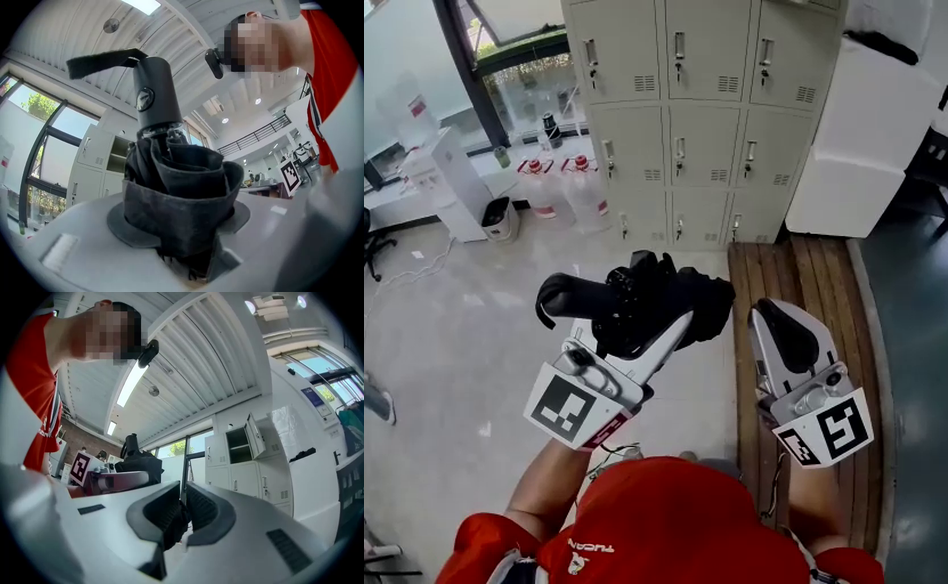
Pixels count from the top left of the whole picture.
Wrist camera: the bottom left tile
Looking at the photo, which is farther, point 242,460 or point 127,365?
point 127,365

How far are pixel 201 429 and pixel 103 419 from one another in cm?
355.4

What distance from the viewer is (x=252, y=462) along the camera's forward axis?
2.309ft

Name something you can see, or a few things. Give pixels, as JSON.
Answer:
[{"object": "umbrella", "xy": [134, 459]}]

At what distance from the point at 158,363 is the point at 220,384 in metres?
1.263

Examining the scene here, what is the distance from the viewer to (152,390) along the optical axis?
135.8 centimetres

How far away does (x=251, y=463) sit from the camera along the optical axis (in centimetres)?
70.3

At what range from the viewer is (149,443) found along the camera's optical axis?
3642 mm

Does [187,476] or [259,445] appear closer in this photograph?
[259,445]

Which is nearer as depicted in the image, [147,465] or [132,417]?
[147,465]

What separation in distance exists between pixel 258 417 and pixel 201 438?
1.445m

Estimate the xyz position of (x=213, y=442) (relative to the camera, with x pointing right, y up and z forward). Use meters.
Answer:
(0.425, -0.069, 1.122)

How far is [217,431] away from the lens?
169.9 cm

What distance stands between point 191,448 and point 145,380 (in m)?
2.029

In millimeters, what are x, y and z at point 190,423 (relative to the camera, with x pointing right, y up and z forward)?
(223, 377, 2331)

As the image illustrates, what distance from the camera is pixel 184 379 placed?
4.895ft

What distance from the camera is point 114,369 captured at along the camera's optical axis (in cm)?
122.5

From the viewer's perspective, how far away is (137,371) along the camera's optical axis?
1060mm
